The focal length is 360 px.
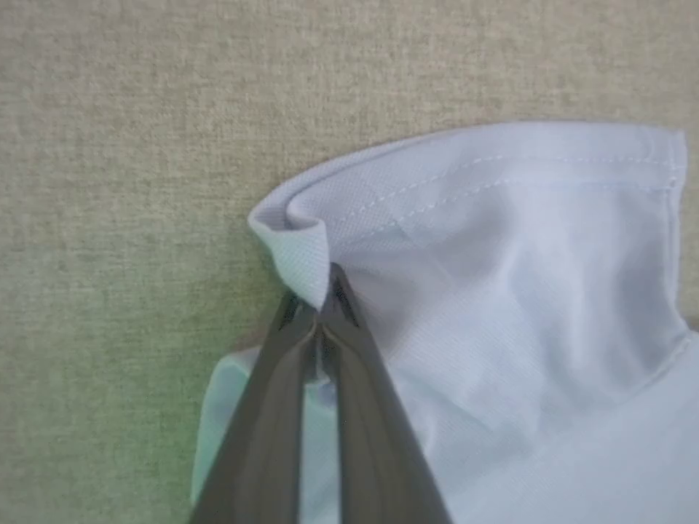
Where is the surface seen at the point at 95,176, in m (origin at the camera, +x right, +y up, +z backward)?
(-0.060, 0.020, -0.075)

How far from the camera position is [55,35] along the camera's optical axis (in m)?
0.069

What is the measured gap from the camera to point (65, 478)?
0.086m

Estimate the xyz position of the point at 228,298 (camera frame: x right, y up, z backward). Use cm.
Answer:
(-3.1, -0.9, -8.8)

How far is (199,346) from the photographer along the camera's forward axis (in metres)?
0.087

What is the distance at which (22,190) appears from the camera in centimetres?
7.2

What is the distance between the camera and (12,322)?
76mm

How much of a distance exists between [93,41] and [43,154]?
0.094 ft

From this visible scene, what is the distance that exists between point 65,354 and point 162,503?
0.162 feet

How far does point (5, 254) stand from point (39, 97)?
1.51 inches

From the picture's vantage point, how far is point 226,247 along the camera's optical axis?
86 mm

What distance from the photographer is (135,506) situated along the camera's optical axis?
0.299 feet

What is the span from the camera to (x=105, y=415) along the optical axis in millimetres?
85

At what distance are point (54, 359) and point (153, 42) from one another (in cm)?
8.2

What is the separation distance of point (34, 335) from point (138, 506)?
5.5 cm

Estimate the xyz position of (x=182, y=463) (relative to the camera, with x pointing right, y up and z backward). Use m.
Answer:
(-0.045, -0.055, -0.092)

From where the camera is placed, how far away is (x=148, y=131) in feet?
0.252

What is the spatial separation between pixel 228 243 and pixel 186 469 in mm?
64
